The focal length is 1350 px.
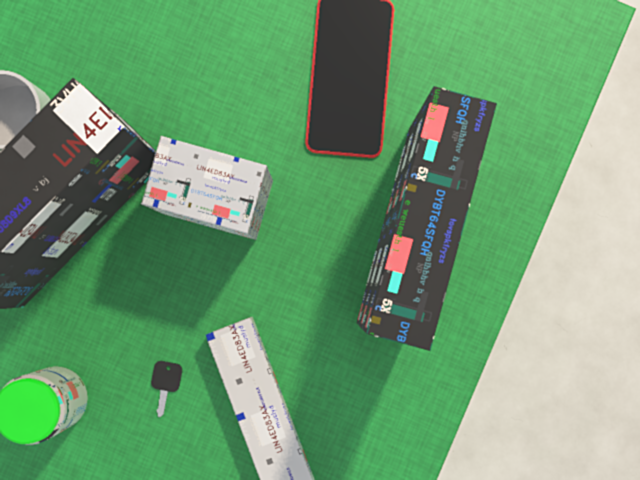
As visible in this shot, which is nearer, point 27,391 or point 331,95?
point 27,391

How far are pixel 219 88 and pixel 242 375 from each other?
27.7 centimetres

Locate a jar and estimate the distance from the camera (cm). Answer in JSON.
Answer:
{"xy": [41, 405], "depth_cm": 115.3}

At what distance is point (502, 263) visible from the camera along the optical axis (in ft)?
4.26

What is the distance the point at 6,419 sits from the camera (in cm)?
115.3

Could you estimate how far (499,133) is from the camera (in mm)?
1302

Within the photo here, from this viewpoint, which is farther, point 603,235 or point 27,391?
point 603,235

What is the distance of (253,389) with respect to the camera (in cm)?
125.4

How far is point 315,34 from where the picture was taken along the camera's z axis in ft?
4.26

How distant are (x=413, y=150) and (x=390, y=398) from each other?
31.8 cm

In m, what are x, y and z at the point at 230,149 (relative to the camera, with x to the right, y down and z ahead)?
(-0.086, -0.087, 1.301)

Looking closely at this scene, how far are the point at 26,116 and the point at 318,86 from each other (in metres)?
0.28

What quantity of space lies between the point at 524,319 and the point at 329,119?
2.578 ft

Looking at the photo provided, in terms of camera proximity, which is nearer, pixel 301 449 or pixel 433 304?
pixel 433 304

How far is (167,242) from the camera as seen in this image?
1298 millimetres

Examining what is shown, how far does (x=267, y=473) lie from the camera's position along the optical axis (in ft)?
4.11

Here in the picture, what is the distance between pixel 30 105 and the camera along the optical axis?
1.30m

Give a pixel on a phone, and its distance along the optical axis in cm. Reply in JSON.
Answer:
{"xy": [350, 77], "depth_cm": 129.5}

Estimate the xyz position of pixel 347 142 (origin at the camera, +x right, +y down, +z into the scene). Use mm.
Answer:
(26, -93, 1293)
